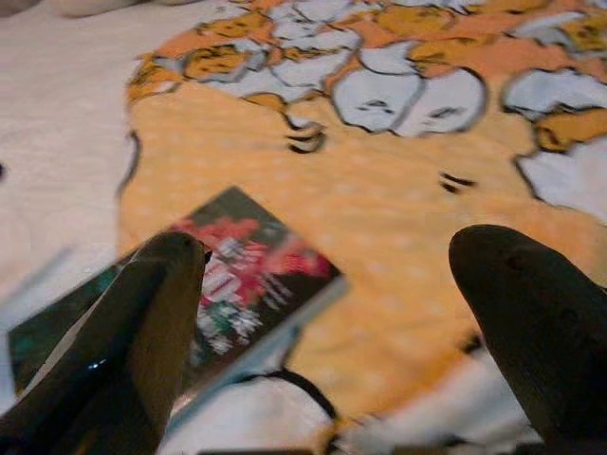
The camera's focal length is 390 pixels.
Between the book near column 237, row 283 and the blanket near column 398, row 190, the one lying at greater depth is the blanket.
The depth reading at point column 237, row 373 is 21.7 centimetres.
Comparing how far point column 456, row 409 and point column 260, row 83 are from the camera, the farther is point column 260, row 83.
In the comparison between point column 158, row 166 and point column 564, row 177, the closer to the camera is point column 564, row 177.
